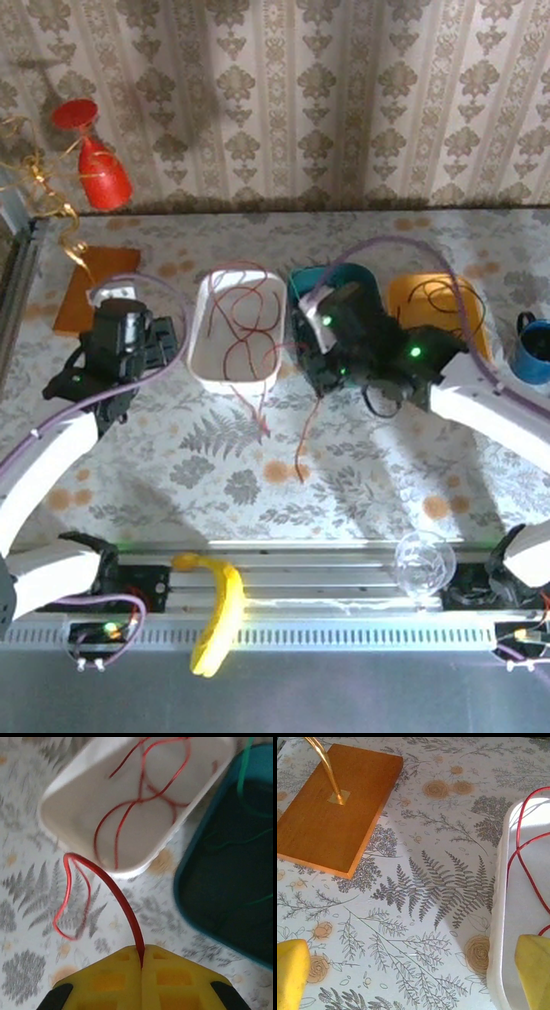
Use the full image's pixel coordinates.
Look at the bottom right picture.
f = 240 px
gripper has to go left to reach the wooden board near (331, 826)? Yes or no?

Yes.

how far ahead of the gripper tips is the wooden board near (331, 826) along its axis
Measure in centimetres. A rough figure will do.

About 23 centimetres along the axis.

